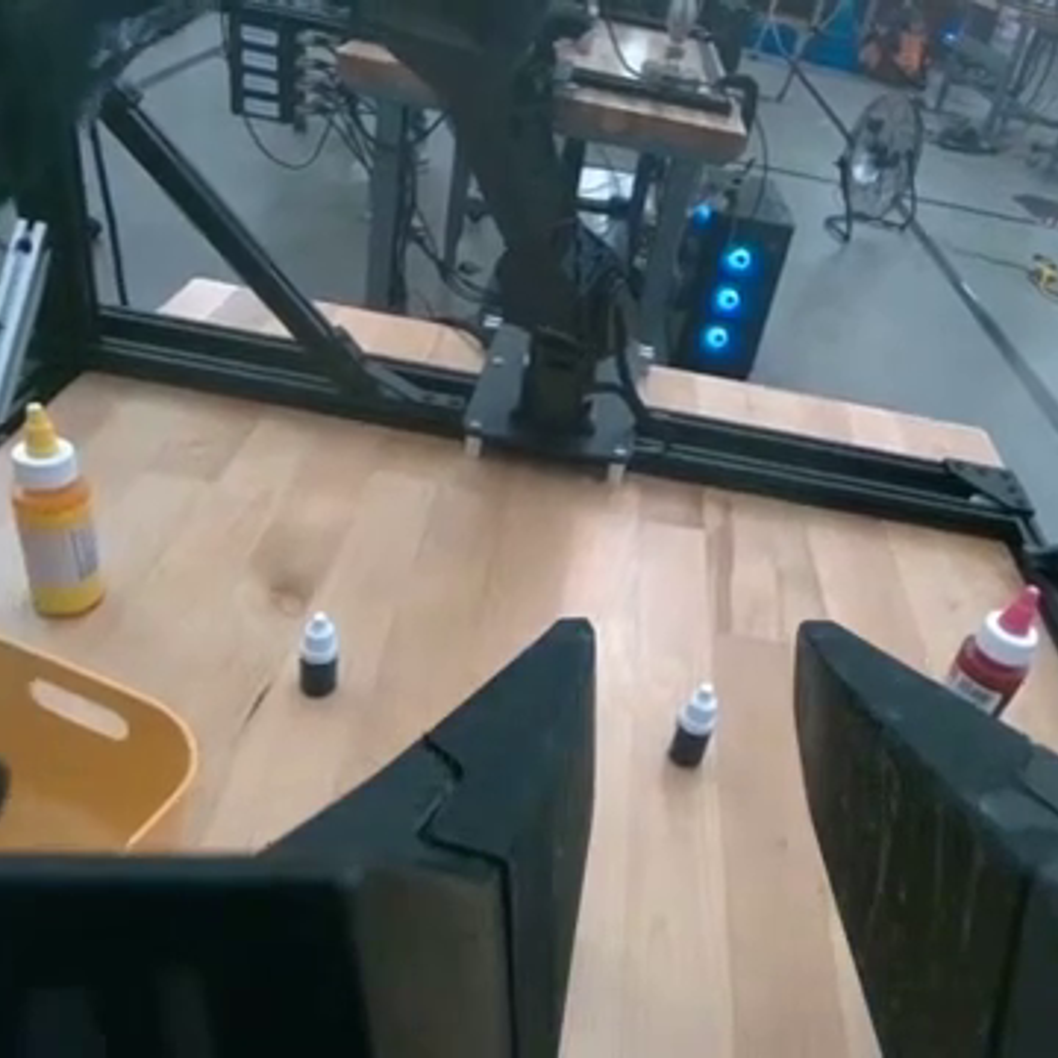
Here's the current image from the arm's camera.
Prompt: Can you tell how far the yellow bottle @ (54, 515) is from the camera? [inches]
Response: 18.5 inches.

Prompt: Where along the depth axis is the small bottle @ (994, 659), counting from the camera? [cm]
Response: I'd say 48.8 centimeters.

